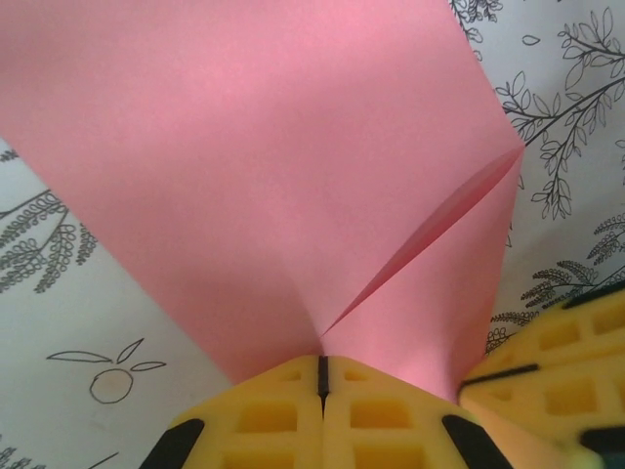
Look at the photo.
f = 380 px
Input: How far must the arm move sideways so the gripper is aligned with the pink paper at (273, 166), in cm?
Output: That's 1.1 cm to the left.
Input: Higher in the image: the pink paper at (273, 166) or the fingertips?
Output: In the image, the pink paper at (273, 166) appears higher than the fingertips.
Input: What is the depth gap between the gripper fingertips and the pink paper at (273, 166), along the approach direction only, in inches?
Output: Approx. 0.6 in.
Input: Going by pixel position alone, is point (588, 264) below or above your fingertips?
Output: Point (588, 264) appears above the fingertips in the frame.
